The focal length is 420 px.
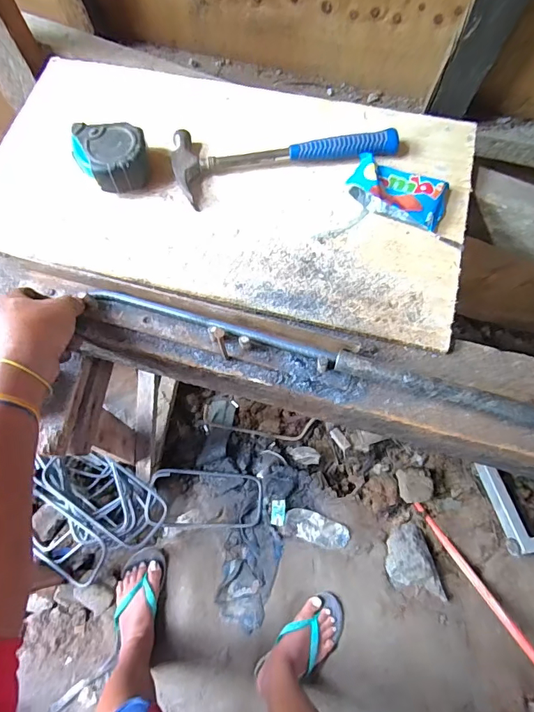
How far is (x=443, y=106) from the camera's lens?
635mm

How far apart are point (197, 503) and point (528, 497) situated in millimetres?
887

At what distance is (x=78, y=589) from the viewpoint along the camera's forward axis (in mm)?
1039

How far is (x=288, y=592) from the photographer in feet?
3.55

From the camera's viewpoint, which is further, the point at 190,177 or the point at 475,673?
the point at 475,673

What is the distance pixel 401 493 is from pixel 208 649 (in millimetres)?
626

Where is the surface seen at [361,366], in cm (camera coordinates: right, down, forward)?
(9.2, 1.1, 41.2)

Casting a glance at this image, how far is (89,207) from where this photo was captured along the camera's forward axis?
19.96 inches

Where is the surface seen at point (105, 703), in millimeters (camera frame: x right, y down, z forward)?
(-290, 625, 758)

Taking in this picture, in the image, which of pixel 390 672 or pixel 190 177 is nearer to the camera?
pixel 190 177

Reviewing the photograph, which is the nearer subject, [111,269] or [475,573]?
[111,269]

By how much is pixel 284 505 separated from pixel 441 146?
3.052 ft

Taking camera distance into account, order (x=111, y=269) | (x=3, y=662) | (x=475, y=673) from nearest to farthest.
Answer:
(x=3, y=662)
(x=111, y=269)
(x=475, y=673)

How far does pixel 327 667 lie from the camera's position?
102.9 centimetres

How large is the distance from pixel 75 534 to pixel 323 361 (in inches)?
35.85

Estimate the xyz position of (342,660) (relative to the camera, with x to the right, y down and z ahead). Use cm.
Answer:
(18.5, 74.4, 102.8)

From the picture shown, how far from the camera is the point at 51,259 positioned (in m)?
0.47

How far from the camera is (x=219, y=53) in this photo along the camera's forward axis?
2.351 feet

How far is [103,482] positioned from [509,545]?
105.7cm

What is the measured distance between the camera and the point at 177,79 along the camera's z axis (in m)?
0.58

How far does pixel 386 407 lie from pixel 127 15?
77.8cm

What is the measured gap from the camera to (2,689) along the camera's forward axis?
8.97 inches

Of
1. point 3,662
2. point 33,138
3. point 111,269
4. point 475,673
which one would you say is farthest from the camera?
point 475,673
